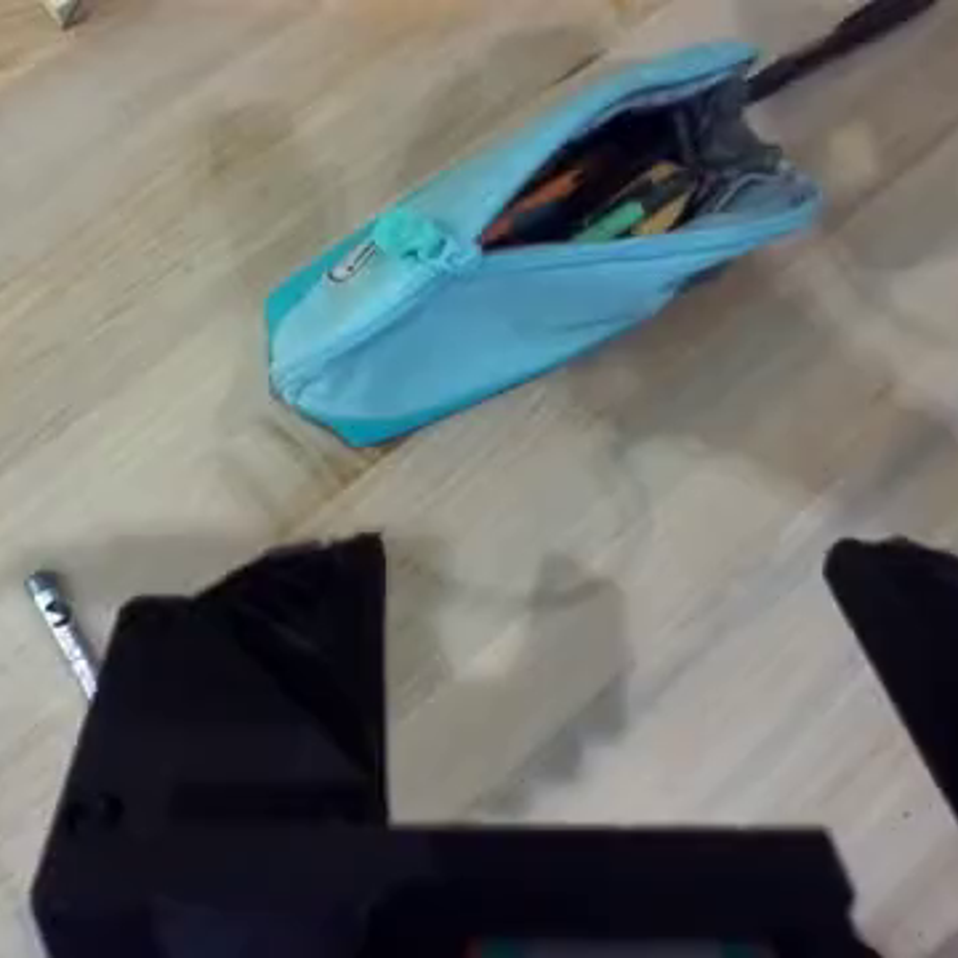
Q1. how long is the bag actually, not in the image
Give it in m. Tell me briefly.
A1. around 0.233 m

